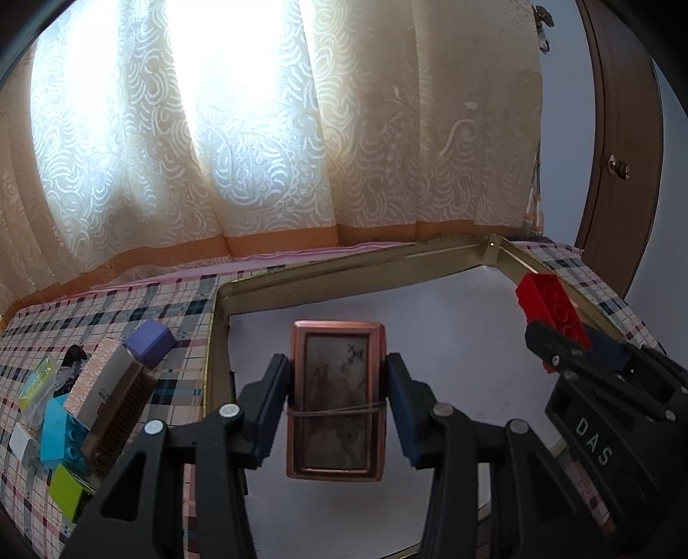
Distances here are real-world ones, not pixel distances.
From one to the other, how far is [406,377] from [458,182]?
11.67 inches

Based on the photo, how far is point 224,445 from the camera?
0.060m

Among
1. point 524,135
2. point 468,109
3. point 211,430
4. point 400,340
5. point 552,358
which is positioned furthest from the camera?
point 524,135

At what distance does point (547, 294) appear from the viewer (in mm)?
125

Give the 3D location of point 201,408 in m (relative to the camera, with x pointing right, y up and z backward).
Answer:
(-0.098, -0.082, -0.159)

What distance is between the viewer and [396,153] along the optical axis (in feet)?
0.876

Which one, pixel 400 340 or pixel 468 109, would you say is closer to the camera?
pixel 400 340

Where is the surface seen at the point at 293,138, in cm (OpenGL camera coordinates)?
(-4.5, 16.2, -23.7)

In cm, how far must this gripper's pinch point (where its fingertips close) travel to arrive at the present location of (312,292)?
10.3

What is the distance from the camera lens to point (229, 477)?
50mm

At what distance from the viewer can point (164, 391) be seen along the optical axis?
167mm

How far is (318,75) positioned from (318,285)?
0.230 metres

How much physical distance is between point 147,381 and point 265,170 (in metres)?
0.237

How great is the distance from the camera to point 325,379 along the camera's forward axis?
0.108 metres

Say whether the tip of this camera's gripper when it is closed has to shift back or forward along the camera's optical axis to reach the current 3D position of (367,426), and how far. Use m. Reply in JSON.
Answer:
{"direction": "back", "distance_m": 0.029}

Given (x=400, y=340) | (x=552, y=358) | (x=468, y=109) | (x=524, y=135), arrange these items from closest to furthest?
(x=552, y=358) < (x=400, y=340) < (x=468, y=109) < (x=524, y=135)

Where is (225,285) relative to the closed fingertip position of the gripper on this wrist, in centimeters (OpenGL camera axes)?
(-8.3, 4.1, -5.6)

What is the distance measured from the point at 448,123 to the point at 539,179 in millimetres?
275

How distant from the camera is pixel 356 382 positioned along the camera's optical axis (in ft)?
0.353

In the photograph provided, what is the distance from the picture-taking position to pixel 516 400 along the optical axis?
0.141 m

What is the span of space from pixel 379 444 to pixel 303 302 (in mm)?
149

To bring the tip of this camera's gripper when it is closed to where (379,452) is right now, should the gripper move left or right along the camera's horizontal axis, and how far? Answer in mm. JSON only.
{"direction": "right", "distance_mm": 19}

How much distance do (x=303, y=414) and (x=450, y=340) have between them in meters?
0.139

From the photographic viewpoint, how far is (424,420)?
7.3cm

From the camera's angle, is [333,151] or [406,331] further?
[333,151]

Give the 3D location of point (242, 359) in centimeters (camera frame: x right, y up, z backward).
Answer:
(-7.0, -4.9, -18.5)
